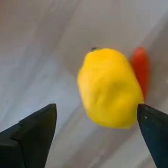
The yellow lemon at (109, 89): offset from the fingertips, in the hand frame? Answer: 0.3 in to the right, 0.7 in up, 0.1 in forward.
